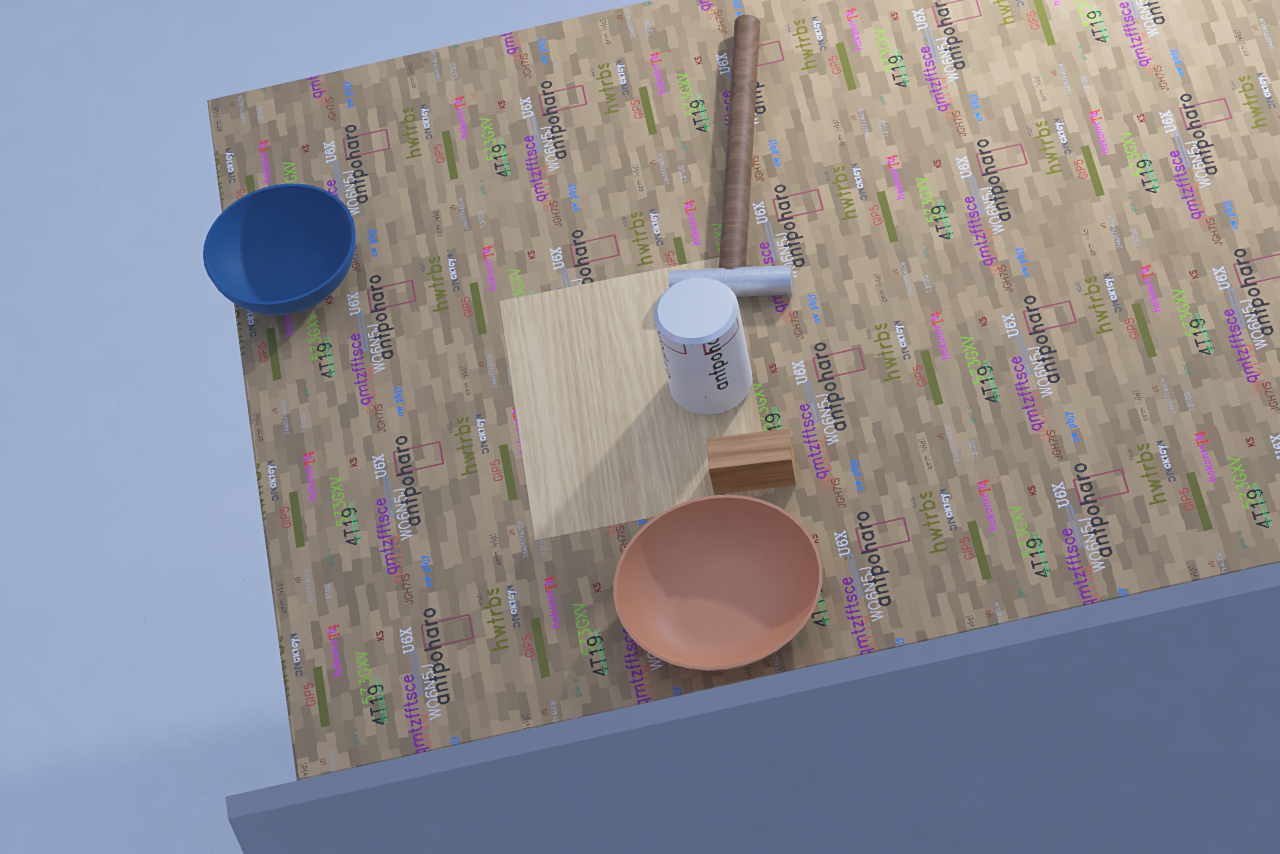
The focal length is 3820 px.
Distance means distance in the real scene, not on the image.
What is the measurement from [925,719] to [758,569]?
0.408 meters

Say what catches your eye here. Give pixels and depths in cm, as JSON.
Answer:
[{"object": "hammer", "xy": [741, 180], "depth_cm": 349.8}]

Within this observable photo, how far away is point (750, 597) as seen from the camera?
127.78 inches

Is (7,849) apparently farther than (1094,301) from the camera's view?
Yes

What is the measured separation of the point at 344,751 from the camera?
10.553 ft

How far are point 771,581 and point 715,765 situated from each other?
39.3 centimetres

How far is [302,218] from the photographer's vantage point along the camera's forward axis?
355.2 centimetres

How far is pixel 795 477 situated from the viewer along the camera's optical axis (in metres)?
3.313

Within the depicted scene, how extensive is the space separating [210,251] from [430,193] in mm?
216

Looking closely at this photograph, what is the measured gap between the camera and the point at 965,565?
10.625 feet

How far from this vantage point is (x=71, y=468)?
4.523 m

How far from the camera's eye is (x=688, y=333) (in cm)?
329.0

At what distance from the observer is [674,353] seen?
3308mm

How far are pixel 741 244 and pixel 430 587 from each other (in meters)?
0.436

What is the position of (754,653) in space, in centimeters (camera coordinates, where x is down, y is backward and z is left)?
(19.0, -319.9, -9.6)

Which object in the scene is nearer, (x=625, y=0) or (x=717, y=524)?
(x=717, y=524)

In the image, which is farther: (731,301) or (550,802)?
(731,301)

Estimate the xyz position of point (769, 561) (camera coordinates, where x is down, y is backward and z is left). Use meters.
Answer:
(0.115, -3.259, -0.111)
